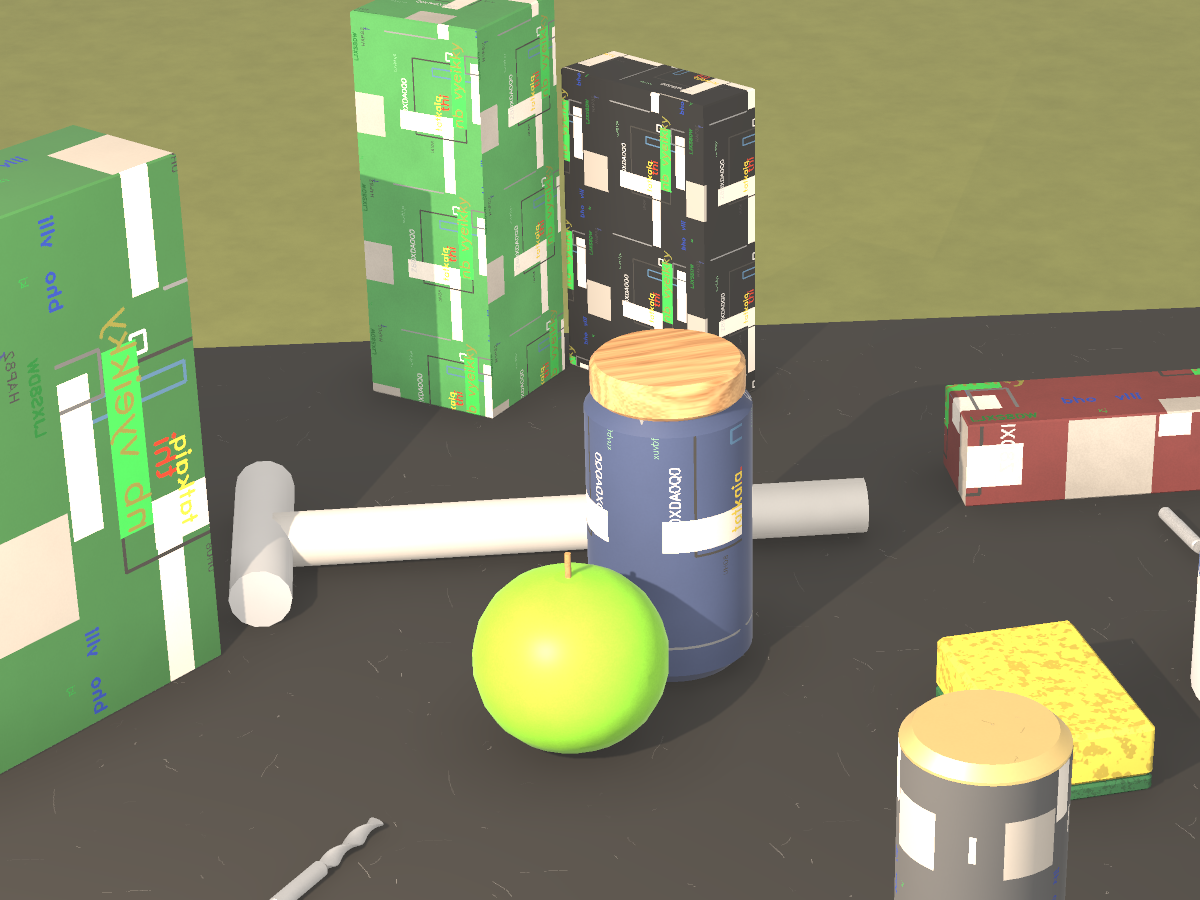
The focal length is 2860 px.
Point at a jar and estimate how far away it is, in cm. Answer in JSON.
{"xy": [675, 487], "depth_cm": 112.6}
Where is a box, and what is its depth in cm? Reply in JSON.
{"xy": [658, 203], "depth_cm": 138.3}
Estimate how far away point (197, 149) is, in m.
3.751
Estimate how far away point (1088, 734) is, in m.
1.072
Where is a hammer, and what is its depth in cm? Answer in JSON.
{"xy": [460, 530], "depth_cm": 125.8}
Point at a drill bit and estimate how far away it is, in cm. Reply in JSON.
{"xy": [325, 863], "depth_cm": 104.5}
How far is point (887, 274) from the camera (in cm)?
329.7
